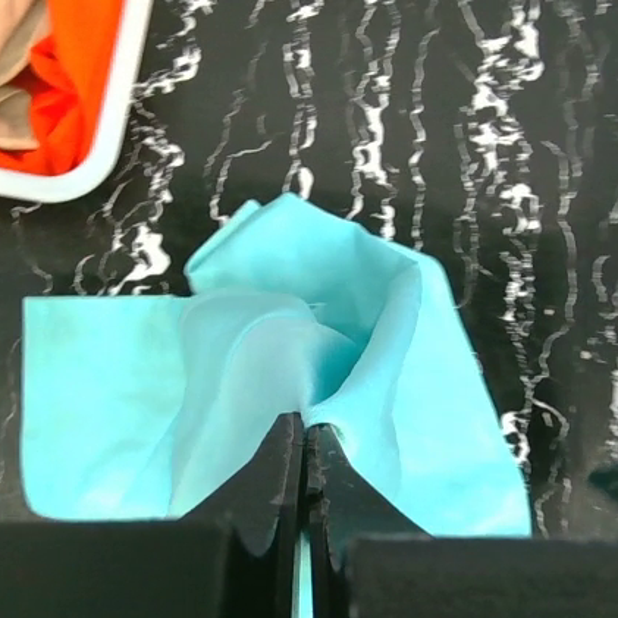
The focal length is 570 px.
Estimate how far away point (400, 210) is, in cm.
45.5
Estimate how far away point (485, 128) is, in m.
0.47
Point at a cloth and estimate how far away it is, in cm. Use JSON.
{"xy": [144, 439], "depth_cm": 39.5}
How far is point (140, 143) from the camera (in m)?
0.42
